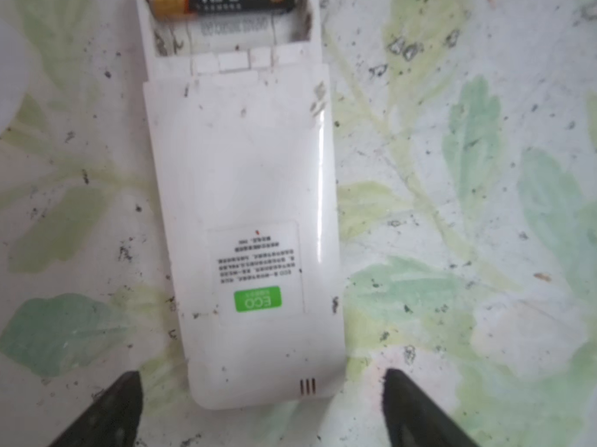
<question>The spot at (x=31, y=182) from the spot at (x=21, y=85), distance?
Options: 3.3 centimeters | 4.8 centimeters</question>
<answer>3.3 centimeters</answer>
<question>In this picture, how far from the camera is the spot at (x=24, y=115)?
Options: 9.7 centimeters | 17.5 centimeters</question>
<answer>9.7 centimeters</answer>
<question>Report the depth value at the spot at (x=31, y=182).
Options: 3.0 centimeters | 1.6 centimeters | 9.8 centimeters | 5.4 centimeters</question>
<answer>9.8 centimeters</answer>
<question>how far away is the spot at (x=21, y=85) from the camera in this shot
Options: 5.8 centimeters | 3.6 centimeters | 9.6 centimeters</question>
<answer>9.6 centimeters</answer>
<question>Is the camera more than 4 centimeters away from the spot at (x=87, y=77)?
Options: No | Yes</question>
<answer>Yes</answer>
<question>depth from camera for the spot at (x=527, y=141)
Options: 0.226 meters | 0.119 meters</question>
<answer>0.119 meters</answer>
